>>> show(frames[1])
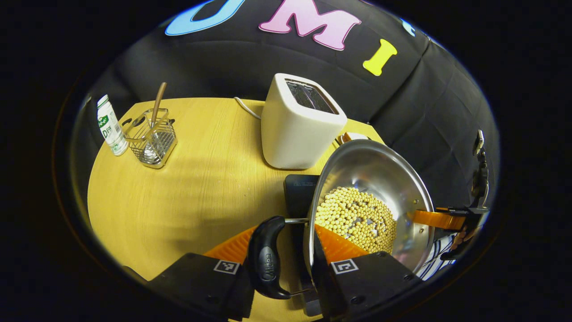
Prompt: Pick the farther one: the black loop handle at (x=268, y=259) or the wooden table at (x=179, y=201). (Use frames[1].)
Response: I think the wooden table.

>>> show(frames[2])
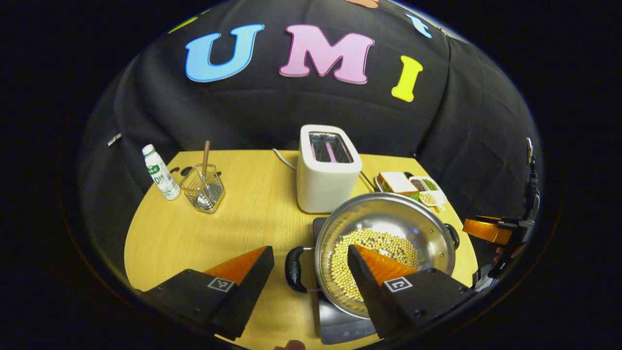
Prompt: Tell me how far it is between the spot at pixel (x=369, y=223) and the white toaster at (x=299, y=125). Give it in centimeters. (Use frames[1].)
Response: Estimated: 21.3 cm.

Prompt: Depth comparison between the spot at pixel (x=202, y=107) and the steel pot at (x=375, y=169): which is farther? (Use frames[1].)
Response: The spot at pixel (x=202, y=107) is the more distant one.

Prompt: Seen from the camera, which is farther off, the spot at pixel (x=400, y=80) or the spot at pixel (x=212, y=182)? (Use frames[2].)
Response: Farther: the spot at pixel (x=400, y=80)

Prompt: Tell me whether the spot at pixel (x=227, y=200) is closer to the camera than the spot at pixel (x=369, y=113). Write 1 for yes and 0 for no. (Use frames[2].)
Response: 1

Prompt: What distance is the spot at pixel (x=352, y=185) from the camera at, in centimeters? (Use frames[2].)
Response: Maybe 33.1 cm.

